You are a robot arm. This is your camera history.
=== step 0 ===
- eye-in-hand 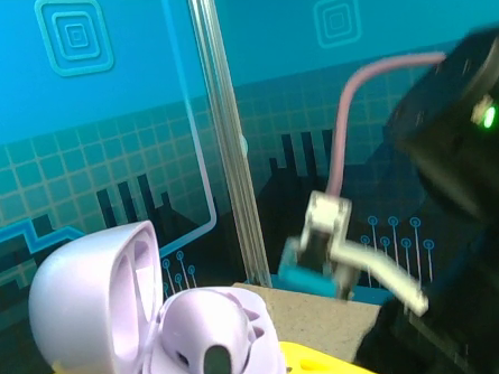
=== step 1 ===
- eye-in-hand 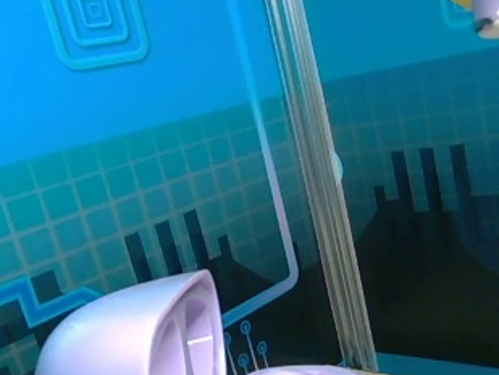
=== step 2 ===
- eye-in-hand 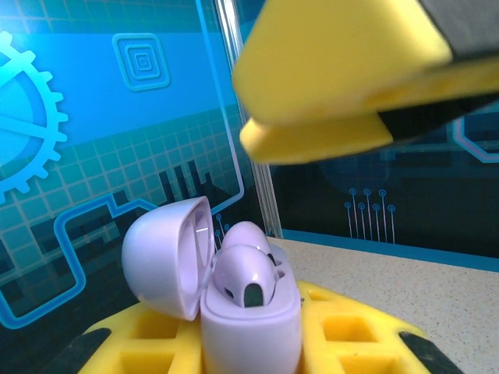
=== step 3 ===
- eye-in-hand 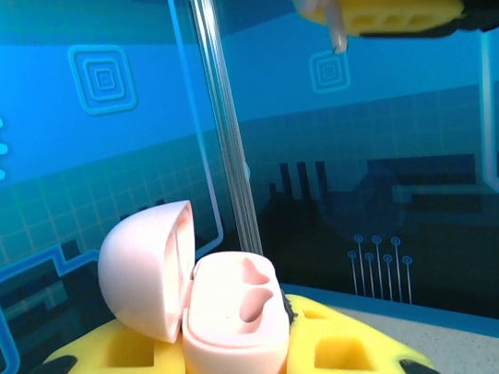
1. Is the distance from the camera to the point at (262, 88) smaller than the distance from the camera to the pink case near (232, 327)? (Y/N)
N.
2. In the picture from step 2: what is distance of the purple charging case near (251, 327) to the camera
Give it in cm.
6
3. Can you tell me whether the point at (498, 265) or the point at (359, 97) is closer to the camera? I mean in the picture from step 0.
point at (498, 265)
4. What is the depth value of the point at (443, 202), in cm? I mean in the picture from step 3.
65
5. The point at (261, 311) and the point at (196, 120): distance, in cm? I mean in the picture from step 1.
26
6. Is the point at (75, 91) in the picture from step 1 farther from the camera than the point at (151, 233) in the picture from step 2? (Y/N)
Y.
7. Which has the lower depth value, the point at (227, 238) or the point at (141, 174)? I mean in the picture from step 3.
point at (141, 174)
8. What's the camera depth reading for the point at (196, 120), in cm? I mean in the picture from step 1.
79
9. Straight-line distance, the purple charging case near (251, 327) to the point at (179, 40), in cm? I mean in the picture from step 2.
78
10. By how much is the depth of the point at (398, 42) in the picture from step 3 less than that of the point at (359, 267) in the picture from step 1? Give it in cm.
32
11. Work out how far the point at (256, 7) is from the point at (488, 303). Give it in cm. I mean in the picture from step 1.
50
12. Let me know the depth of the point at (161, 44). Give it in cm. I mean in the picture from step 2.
68
